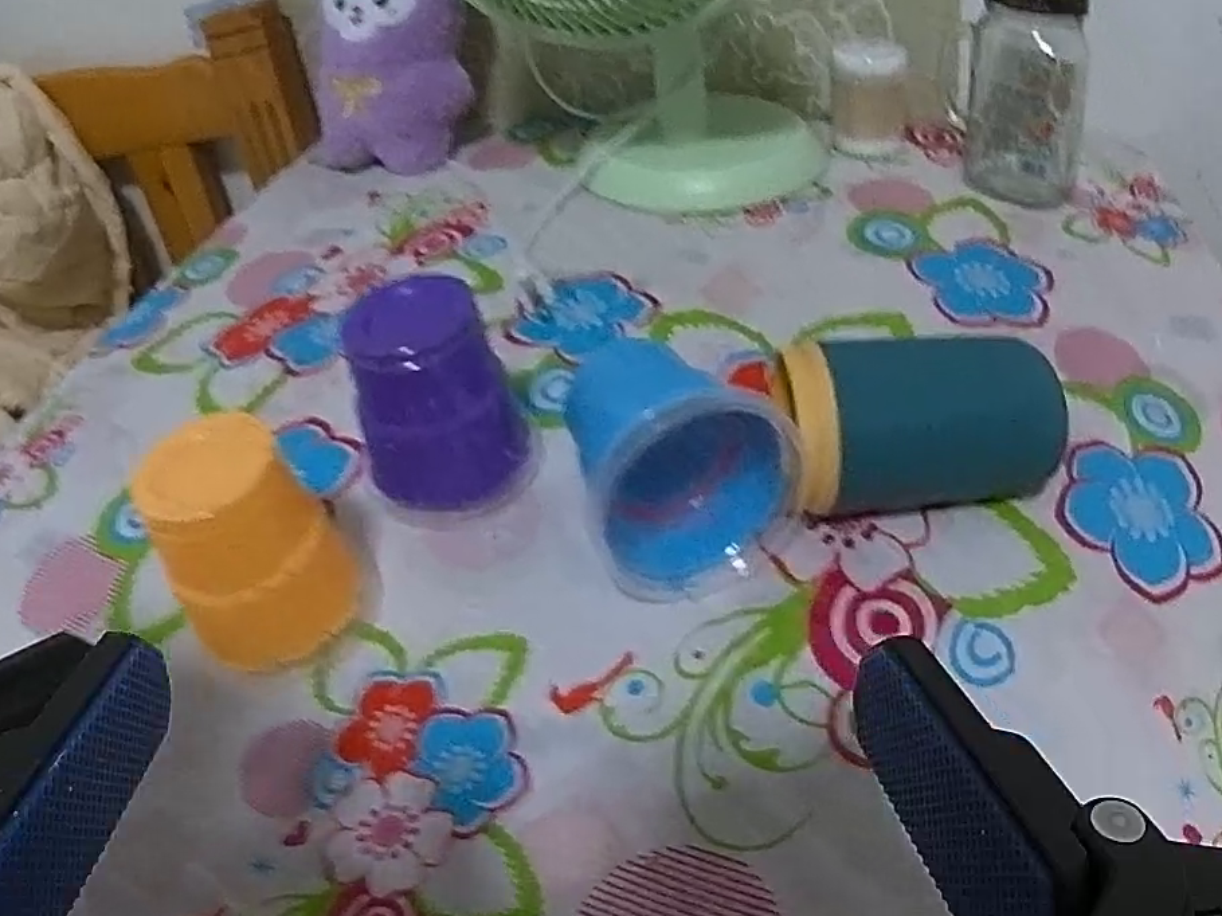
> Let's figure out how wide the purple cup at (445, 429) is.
5.7 centimeters.
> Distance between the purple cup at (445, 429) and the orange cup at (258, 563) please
8.7 centimeters.
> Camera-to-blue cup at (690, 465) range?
30.3 centimeters.
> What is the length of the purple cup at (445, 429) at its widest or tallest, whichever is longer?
9.3 centimeters.
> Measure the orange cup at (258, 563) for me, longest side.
8.9 centimeters.
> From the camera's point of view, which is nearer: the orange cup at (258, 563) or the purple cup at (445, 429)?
The orange cup.
